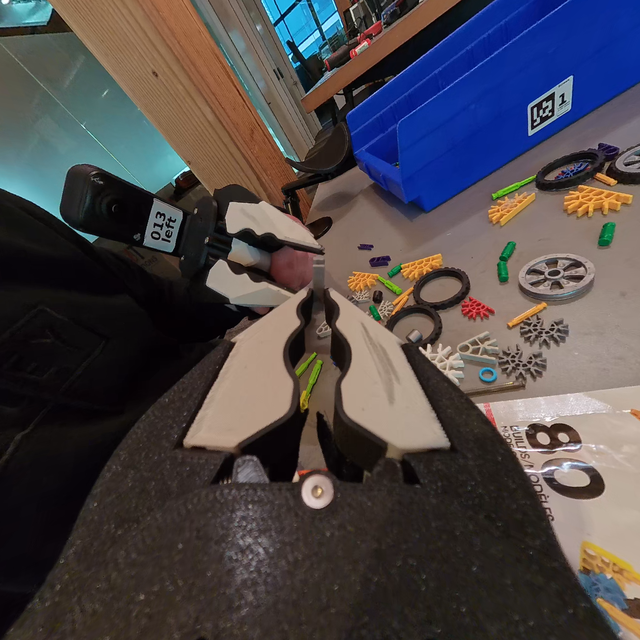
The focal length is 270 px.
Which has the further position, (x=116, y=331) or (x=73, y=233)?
(x=73, y=233)

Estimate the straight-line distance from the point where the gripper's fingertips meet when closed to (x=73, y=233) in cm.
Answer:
33.0

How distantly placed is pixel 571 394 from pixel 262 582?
0.16m

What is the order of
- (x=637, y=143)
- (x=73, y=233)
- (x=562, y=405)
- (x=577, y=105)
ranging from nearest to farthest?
1. (x=562, y=405)
2. (x=637, y=143)
3. (x=577, y=105)
4. (x=73, y=233)

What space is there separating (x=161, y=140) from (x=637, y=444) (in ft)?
9.62

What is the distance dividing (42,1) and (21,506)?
4.49 m

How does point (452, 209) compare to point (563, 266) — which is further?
point (452, 209)

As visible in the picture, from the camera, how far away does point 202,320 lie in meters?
0.39

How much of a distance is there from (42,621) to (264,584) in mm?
33

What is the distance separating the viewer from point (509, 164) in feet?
0.94

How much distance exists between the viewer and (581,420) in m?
0.12

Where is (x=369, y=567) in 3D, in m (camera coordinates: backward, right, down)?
(-0.042, 0.008, 0.039)

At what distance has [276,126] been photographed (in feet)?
13.94

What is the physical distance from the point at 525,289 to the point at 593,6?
240 millimetres

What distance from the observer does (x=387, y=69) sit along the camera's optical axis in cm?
58.5

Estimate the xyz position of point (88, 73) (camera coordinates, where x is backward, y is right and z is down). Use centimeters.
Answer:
(-184.5, -158.8, -169.1)

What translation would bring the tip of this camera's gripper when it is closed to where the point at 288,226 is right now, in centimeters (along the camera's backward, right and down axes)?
(-1.8, -2.0, -4.4)

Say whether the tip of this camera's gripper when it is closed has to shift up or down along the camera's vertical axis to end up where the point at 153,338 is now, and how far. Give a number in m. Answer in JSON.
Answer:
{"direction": "down", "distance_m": 0.036}

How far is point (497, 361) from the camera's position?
0.550 feet

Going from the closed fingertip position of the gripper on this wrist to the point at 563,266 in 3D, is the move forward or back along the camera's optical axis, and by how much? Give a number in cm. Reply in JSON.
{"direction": "forward", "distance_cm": 2.6}

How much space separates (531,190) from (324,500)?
0.31 metres

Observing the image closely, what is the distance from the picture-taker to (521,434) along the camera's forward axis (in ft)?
0.43

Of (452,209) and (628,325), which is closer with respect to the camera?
(628,325)

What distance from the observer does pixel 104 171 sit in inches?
7.13

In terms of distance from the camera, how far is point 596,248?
0.18 meters

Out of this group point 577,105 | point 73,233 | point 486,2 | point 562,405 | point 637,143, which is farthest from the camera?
point 486,2

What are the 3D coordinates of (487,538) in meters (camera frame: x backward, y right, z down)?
(-0.045, 0.028, 0.037)
